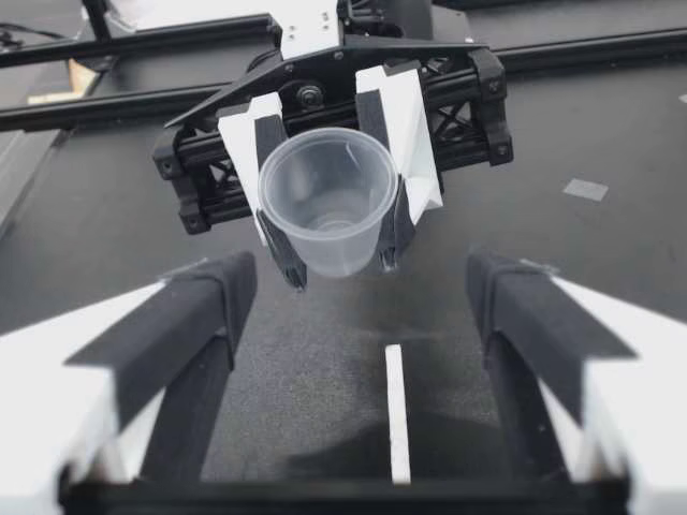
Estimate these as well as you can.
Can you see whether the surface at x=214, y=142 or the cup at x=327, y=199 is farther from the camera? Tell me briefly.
The surface at x=214, y=142 lies farther out.
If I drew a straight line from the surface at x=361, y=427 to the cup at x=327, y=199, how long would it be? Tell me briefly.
Straight line: 153 millimetres.
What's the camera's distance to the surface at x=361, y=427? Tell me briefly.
About 361 millimetres.
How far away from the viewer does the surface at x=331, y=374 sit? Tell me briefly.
Roughly 392 millimetres from the viewpoint.
